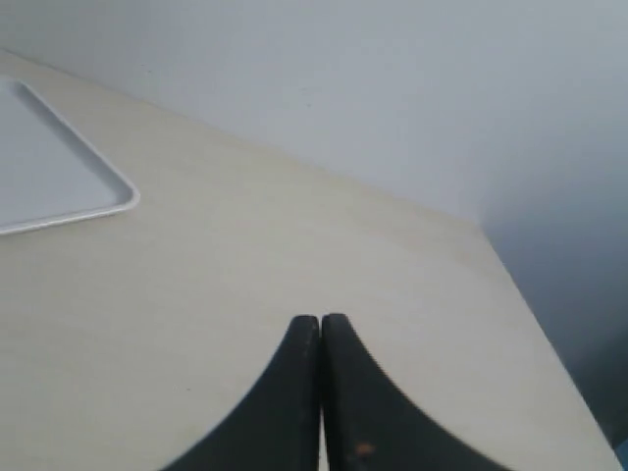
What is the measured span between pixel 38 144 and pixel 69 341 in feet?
0.797

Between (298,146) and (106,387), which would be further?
(298,146)

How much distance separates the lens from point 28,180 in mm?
423

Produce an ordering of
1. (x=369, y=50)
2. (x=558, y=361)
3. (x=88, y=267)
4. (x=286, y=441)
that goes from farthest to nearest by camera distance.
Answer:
(x=369, y=50) → (x=558, y=361) → (x=88, y=267) → (x=286, y=441)

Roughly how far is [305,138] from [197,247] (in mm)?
299

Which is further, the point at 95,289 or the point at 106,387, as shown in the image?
the point at 95,289

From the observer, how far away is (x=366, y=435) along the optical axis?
68mm

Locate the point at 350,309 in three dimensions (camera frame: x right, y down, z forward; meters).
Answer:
(0.037, 0.090, 0.467)

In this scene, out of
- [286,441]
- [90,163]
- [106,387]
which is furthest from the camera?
[90,163]

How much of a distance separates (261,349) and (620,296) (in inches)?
29.88

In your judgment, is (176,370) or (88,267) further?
(88,267)

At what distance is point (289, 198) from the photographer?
23.53 inches

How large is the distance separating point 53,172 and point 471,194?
0.565 meters

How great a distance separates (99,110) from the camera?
583mm

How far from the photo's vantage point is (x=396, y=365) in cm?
43.0

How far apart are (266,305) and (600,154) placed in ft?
1.855

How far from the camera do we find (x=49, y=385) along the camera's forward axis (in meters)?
0.286

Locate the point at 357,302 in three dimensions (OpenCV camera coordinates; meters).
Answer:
(0.045, 0.086, 0.480)

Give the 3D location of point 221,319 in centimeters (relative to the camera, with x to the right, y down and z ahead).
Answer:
(-7.3, 8.2, 38.5)

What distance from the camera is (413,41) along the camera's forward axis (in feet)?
2.029

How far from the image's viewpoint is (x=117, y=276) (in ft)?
1.233

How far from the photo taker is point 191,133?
0.632 meters

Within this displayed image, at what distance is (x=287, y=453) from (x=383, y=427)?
15 mm
